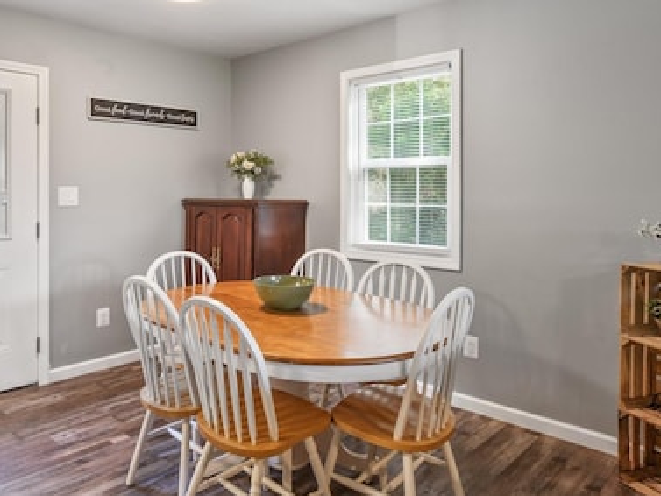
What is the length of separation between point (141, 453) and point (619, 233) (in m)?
2.44

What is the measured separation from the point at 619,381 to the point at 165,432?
86.2 inches

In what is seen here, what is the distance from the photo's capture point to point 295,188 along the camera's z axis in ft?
12.7

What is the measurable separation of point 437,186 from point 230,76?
2.17 metres

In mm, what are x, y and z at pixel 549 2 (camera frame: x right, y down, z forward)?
(1129, -1273, 2569)

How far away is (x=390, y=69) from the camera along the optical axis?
320 cm

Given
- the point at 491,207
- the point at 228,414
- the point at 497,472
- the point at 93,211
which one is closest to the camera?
the point at 228,414

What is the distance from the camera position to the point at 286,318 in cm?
221

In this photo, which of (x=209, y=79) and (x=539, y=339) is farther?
(x=209, y=79)

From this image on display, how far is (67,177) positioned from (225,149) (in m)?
1.34

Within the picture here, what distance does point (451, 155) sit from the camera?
300 centimetres

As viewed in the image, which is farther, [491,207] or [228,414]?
[491,207]

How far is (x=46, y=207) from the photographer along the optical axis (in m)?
3.20

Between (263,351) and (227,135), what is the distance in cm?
290

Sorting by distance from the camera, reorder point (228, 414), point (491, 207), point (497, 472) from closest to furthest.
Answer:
point (228, 414)
point (497, 472)
point (491, 207)

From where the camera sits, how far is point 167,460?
7.99 ft

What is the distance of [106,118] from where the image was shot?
3.45 m

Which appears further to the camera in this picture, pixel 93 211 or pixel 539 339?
pixel 93 211

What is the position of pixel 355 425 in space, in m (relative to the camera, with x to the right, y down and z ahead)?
(0.08, 0.62, 1.87)

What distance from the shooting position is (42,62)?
311cm

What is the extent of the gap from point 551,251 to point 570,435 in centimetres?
93

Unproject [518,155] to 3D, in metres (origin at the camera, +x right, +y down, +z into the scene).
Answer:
(1.02, -0.51, 2.77)

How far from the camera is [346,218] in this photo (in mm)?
3527
